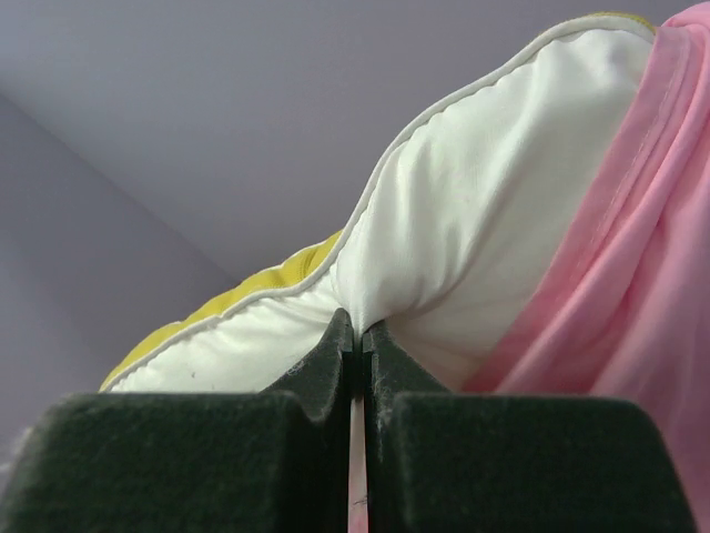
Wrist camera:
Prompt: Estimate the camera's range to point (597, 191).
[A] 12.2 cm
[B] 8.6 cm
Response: [A] 12.2 cm

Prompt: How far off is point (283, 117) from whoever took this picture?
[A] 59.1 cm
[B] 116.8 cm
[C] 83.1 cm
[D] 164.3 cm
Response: [A] 59.1 cm

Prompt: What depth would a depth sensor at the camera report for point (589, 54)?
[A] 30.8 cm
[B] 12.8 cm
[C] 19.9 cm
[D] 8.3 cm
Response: [B] 12.8 cm

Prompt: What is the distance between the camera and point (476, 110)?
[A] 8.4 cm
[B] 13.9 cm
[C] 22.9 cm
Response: [B] 13.9 cm

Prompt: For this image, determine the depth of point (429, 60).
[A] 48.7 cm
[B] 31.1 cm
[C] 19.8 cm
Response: [A] 48.7 cm

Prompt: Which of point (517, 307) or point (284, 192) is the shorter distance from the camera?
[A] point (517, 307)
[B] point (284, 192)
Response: [A] point (517, 307)

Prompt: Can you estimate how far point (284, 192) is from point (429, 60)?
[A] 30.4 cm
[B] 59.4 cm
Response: [A] 30.4 cm

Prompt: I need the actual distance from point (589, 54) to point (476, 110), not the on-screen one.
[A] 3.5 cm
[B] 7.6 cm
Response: [A] 3.5 cm

